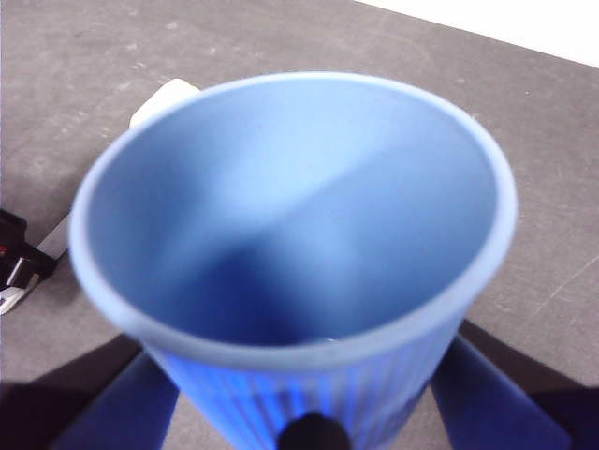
Input: Now find how far the point at <220, 99> is from the point at <25, 179>.
Options: 75cm | 263cm | 40cm | 140cm
Output: 40cm
Input: What's the depth of the point at <67, 202> in this frame?
Options: 167cm | 19cm | 40cm | 81cm
Output: 40cm
Input: Tell me the distance between the point at <302, 321> and the point at <404, 31>.
Options: 58cm | 231cm | 115cm
Output: 58cm
Input: Which is farther away in this picture, the point at <220, 99> or the point at <404, 31>?
Options: the point at <404, 31> | the point at <220, 99>
Output: the point at <404, 31>
Input: Give me the depth of the point at <302, 321>.
Options: 30cm | 4cm | 15cm | 8cm
Output: 15cm
Input: Tell me: the point at <371, 67> or the point at <25, 179>, which is nearer the camera?
Options: the point at <371, 67> | the point at <25, 179>
Output: the point at <25, 179>
Input: I need the actual distance from the point at <371, 67> to the point at <67, 202>, not the on-screen one.
Options: 39cm | 61cm
Output: 39cm
Input: The point at <398, 313> is how far from the camera?
Options: 12cm | 6cm | 3cm | 1cm
Output: 12cm
